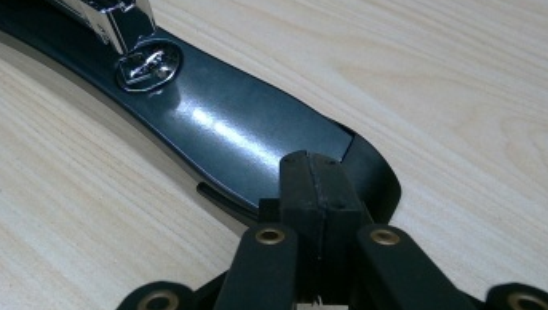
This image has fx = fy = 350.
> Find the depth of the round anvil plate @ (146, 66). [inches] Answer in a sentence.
The depth of the round anvil plate @ (146, 66) is 5.4 inches.
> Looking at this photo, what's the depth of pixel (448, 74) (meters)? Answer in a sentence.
Pixel (448, 74) appears at a camera distance of 0.162 meters.
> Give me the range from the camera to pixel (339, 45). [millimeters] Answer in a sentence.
Pixel (339, 45) appears at a camera distance of 169 millimeters.
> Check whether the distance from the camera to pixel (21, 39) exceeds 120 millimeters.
Yes.
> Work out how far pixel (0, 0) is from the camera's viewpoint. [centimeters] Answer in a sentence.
Pixel (0, 0) lies at roughly 15.3 centimeters from the camera.
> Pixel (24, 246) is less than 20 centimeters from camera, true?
Yes.
